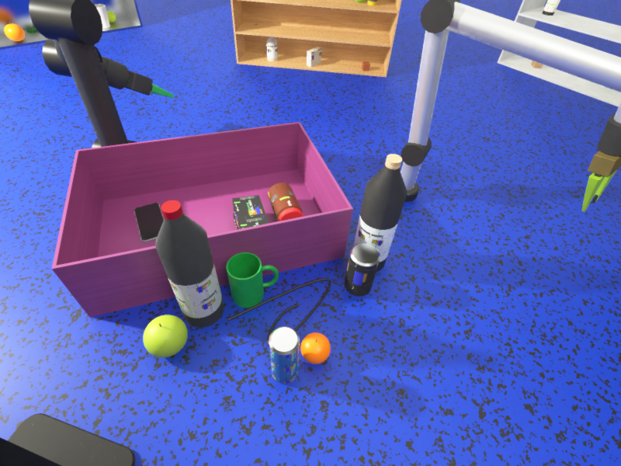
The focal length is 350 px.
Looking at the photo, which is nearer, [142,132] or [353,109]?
[142,132]

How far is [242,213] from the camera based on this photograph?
90.1 centimetres

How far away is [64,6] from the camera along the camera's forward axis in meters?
0.73

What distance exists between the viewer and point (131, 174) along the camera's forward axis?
0.98m

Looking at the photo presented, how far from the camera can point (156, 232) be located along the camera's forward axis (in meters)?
0.93

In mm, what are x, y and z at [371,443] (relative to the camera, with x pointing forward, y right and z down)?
(618, 107, 372)

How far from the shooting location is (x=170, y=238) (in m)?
0.58

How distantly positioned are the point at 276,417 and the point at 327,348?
0.502 ft

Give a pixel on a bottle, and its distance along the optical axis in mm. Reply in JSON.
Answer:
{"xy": [189, 266], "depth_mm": 610}

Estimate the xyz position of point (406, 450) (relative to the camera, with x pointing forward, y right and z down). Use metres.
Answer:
(0.613, 0.168, 0.381)

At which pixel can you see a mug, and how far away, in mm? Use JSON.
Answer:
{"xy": [249, 286], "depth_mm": 741}

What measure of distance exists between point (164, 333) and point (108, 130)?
59.5cm

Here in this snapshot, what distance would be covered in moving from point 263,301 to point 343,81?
50.02 inches

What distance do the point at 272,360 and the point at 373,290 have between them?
0.33 m

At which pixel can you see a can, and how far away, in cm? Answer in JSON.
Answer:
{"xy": [284, 354], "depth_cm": 58.8}

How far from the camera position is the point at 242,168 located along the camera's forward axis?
42.99 inches

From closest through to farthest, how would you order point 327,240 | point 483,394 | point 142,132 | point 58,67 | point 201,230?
point 201,230 < point 483,394 < point 327,240 < point 58,67 < point 142,132

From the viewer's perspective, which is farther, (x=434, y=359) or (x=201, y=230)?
(x=434, y=359)

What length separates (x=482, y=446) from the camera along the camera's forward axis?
623 mm

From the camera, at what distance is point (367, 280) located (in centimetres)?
78.3
